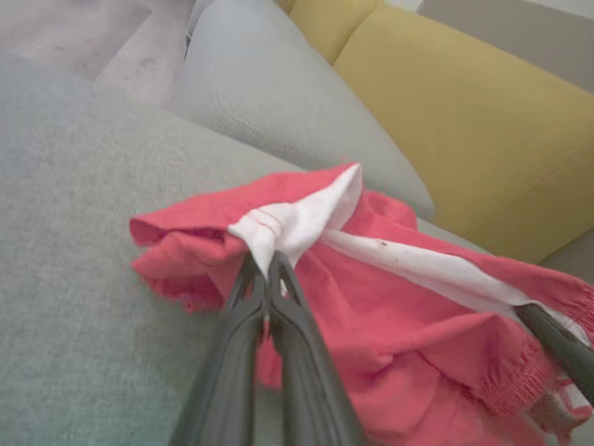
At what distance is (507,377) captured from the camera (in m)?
0.178

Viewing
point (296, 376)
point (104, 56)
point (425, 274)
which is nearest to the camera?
point (296, 376)

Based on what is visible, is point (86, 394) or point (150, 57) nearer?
point (86, 394)

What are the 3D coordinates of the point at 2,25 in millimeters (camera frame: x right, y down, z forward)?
(-937, -639, 848)

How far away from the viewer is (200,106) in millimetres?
490

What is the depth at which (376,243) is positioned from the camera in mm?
168

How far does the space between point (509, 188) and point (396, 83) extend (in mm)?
557

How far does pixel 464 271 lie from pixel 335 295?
0.079 metres

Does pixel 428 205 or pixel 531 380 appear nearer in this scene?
pixel 531 380

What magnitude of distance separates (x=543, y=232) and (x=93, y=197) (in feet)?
2.857

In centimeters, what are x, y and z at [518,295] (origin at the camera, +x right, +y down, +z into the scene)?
(13.0, 4.3, 18.6)

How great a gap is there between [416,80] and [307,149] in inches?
25.79

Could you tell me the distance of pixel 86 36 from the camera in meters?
1.093

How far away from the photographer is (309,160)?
0.516 metres

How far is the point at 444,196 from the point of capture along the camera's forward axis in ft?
2.512

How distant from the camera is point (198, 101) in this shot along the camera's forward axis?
1.658 feet

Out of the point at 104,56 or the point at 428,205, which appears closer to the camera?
the point at 428,205

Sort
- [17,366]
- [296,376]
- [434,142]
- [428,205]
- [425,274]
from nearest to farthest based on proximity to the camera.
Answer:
[296,376] < [17,366] < [425,274] < [428,205] < [434,142]

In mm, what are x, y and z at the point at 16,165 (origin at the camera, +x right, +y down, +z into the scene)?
(-143, -30, 138)

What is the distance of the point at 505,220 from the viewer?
68.2cm

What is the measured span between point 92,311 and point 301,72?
2.449 feet

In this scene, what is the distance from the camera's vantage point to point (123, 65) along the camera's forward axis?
1.079m

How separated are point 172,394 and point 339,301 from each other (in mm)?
81
